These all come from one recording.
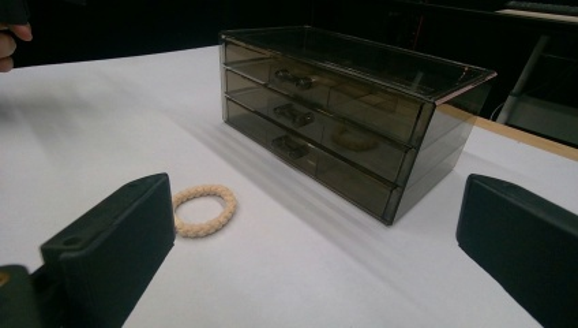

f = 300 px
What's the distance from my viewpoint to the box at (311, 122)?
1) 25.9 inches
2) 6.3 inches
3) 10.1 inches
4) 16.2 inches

3

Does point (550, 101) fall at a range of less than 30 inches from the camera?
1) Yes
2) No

2

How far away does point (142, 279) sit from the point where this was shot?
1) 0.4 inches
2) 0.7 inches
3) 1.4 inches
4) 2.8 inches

4

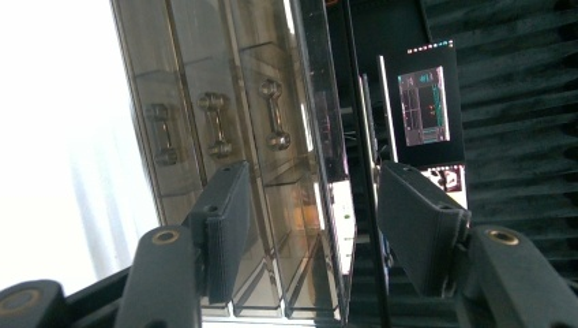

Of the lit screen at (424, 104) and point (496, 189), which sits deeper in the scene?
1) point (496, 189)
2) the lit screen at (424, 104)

1

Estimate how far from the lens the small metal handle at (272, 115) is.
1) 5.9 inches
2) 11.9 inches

1

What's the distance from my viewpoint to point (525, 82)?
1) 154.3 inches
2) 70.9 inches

2

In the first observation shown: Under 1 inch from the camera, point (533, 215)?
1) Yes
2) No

2

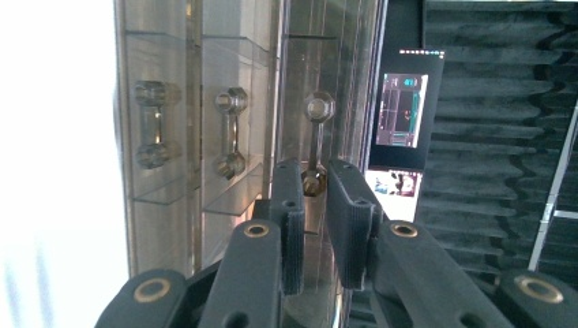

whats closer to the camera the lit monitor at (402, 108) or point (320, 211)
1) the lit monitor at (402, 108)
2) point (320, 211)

2

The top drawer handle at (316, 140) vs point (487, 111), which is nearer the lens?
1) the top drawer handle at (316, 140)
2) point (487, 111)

1

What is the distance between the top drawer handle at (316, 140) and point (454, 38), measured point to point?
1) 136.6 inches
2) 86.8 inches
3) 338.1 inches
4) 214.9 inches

2

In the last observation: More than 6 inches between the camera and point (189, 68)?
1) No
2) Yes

1

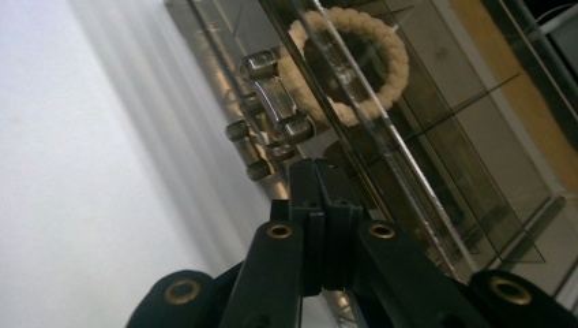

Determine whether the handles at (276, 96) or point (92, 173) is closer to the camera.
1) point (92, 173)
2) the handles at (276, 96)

2

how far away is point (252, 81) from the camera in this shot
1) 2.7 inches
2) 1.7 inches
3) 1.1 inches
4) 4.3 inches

4

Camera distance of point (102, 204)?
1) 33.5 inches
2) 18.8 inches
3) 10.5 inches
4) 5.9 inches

4

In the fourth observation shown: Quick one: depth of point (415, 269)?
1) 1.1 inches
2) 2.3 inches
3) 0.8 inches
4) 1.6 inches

2

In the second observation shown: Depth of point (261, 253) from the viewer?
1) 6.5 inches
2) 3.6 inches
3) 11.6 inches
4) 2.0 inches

1

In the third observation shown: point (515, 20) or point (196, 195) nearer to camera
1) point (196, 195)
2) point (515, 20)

1

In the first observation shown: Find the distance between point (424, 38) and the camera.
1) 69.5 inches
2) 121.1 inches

1

